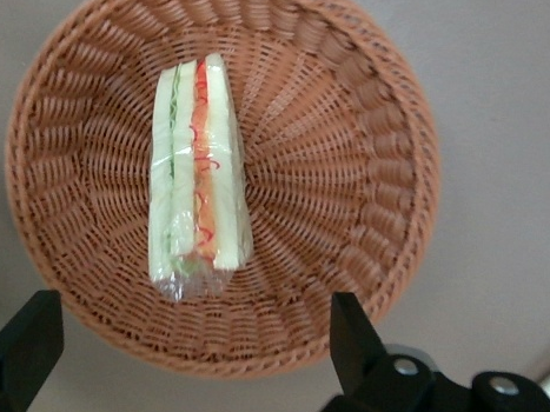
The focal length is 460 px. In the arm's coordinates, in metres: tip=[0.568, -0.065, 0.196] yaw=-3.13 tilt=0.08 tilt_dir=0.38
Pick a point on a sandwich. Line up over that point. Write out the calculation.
Sandwich: at (197, 178)
Where the gripper would land: (222, 218)
Error right in the image ≈ -0.015 m
Error up in the image ≈ 0.019 m
Image right, in the arm's axes = (cos(yaw), sin(yaw)) = (cos(-3.13), sin(-3.13)) = (-1.000, -0.012)
Image up, in the arm's axes = (-sin(yaw), cos(yaw)) = (0.012, -1.000)
Move = error right × image right + error up × image up = -0.015 × (-1.000, -0.012) + 0.019 × (0.012, -1.000) = (0.015, -0.019) m
New position = tip + move = (0.568, -0.065) + (0.015, -0.019) = (0.583, -0.084) m
Distance to move = √(0.015² + (-0.019)²) = 0.024 m
Lined up before the move (within 0.02 m)? 0.024 ≥ 0.02, so no
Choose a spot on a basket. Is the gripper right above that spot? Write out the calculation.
Basket: at (348, 159)
Where the gripper would land: (222, 218)
Error right in the image ≈ 0.084 m
Error up in the image ≈ 0.011 m
Image right, in the arm's axes = (cos(yaw), sin(yaw)) = (cos(-3.13), sin(-3.13)) = (-1.000, -0.012)
Image up, in the arm's axes = (-sin(yaw), cos(yaw)) = (0.012, -1.000)
Move = error right × image right + error up × image up = 0.084 × (-1.000, -0.012) + 0.011 × (0.012, -1.000) = (-0.084, -0.012) m
New position = tip + move = (0.568, -0.065) + (-0.084, -0.012) = (0.484, -0.077) m
Distance to move = √((-0.084)² + (-0.012)²) = 0.085 m
Lined up (within 0.02 m)? 0.085 ≥ 0.02, so no
